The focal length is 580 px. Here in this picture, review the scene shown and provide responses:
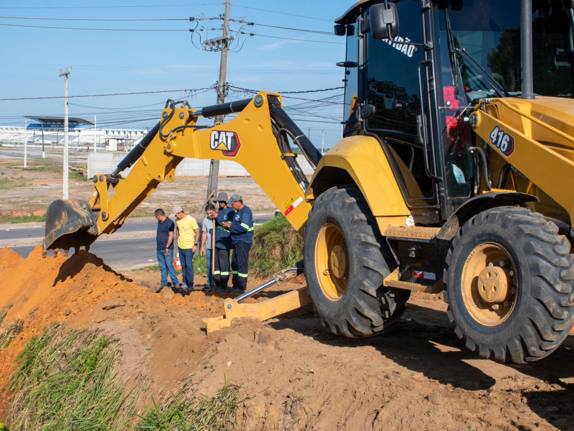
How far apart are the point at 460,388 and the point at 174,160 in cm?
520

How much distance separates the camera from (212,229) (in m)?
11.9

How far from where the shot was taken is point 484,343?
157 inches

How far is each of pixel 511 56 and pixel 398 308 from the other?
7.72ft

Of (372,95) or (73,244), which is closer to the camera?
(372,95)

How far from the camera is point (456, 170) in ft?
16.0

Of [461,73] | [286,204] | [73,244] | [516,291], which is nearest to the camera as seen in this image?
[516,291]

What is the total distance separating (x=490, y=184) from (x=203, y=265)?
10.8 metres

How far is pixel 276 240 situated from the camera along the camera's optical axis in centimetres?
1287

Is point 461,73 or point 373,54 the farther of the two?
point 373,54

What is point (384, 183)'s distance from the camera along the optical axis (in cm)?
541

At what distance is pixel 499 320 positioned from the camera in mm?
3992

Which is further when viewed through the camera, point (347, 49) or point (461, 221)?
point (347, 49)

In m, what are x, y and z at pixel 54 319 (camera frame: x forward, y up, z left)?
(8.24, -1.46, 3.28)

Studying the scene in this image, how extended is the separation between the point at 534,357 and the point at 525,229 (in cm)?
82

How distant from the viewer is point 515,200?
4.20 metres

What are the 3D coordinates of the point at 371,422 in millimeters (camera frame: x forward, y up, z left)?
(4340, -1538, -625)

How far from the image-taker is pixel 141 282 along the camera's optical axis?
12.5 meters

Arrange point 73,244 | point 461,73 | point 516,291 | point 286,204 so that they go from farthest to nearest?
1. point 73,244
2. point 286,204
3. point 461,73
4. point 516,291

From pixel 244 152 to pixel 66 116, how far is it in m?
26.5

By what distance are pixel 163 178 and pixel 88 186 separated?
3195 centimetres

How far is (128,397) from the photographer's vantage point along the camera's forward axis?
6.28 m

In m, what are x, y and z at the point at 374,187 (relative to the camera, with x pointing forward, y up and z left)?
(5.38, 0.26, -0.81)
